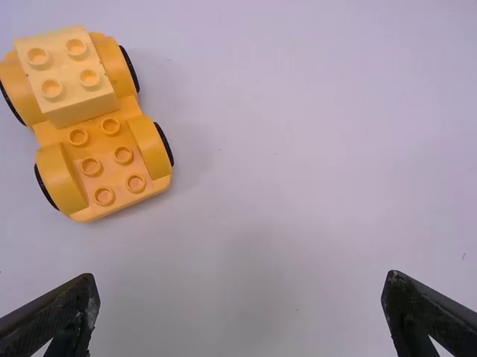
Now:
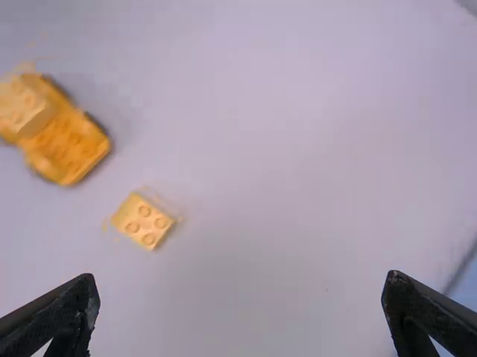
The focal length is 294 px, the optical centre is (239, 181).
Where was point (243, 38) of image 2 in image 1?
[379, 110]
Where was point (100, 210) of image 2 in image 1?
[110, 273]
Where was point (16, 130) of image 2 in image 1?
[44, 109]
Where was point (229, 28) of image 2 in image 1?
[366, 92]
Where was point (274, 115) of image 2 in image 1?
[389, 224]
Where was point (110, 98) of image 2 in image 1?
[192, 115]
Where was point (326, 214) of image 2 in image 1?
out of view
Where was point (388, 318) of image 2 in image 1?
on the gripper
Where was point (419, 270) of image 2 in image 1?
out of view
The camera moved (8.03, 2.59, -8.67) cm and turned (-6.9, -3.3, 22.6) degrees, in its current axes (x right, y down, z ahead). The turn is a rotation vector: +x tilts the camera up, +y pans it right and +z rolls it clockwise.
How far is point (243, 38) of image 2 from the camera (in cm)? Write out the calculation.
Same point in image 1: (379, 110)
Lens distortion: small
With the camera's turn undone = (379, 110) rotated by (6.9, 3.3, -22.6) degrees = (359, 13)
Shift in x = 359 - 243 = 116 px
Pixels from centre = 359 - 239 = 120 px
Depth = (focal length · move right - pixels from centre · move ahead) / shift = (294 · 8.03 - 120 · (-8.67)) / 116 = (2360.82 - (-1040.4)) / 116 = 3401.22 / 116 = 29.3 cm
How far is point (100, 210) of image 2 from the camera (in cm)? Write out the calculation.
Same point in image 1: (110, 273)
Lens distortion: small
With the camera's turn undone = (110, 273) rotated by (6.9, 3.3, -22.6) degrees = (169, 271)
Shift in x = 169 - 100 = 69 px
Pixels from centre = 169 - 239 = -70 px
Depth = (focal length · move right - pixels from centre · move ahead) / shift = (294 · 8.03 - (-70) · (-8.67)) / 69 = (2360.82 - 606.9) / 69 = 1753.92 / 69 = 25.4 cm
